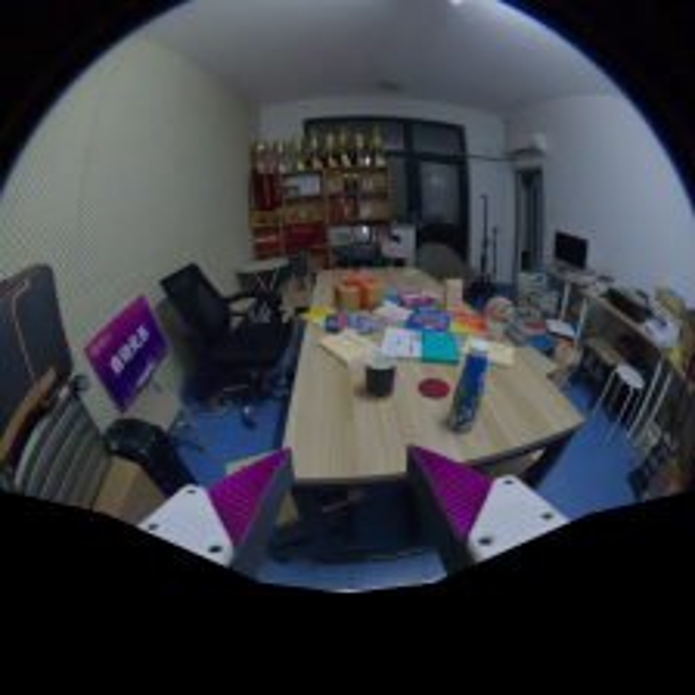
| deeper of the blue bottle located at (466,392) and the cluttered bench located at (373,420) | cluttered bench |
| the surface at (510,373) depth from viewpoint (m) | 0.76 |
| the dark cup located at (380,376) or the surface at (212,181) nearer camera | dark cup located at (380,376) |
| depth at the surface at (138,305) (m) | 1.22 |
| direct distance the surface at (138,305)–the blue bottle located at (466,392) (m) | 1.69 |
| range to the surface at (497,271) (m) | 3.83 |
